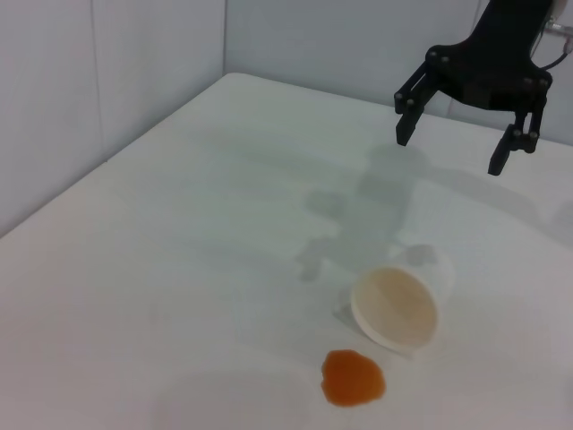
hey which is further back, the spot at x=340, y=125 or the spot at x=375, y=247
spot at x=340, y=125
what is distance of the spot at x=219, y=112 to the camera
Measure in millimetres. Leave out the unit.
784
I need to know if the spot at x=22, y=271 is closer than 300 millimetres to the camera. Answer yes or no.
no
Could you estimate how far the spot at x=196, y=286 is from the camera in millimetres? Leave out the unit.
474
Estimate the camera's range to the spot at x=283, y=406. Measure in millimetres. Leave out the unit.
383
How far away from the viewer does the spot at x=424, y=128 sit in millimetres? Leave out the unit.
831
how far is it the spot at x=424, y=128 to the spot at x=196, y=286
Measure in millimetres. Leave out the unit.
501
